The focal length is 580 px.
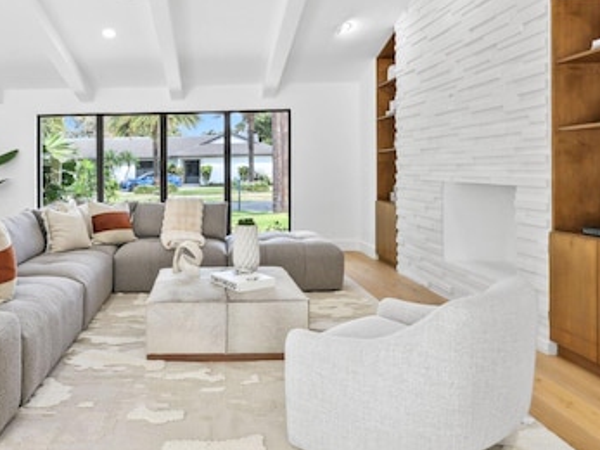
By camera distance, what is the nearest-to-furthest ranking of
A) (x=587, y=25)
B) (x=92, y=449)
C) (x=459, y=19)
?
(x=92, y=449)
(x=587, y=25)
(x=459, y=19)

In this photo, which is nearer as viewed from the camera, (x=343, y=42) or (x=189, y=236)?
(x=189, y=236)

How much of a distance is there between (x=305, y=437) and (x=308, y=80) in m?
5.86

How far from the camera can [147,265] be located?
493 cm

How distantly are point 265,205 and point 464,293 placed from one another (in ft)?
11.8

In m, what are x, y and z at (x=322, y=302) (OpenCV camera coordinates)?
(0.16, 0.61, 4.86)

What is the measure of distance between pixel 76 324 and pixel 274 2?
11.6ft

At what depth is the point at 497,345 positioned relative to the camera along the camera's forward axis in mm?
2095

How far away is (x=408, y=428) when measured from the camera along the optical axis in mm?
2049

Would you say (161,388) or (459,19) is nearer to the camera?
(161,388)

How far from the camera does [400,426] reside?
2.06m

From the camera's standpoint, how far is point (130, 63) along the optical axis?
654 cm

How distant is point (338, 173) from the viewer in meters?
7.81

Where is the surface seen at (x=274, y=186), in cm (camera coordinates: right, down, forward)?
(-37, -54, 789)

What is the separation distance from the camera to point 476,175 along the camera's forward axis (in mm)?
4579

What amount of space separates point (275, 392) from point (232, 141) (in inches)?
204

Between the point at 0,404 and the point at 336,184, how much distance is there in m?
5.97

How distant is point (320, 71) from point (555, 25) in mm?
3928

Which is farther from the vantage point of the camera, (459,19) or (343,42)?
(343,42)

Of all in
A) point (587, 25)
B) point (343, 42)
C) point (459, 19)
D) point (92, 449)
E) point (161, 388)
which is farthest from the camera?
point (343, 42)

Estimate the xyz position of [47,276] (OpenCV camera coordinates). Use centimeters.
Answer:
(-163, 34, 359)

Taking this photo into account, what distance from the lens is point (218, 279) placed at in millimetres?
3558

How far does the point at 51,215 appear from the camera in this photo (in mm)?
4723
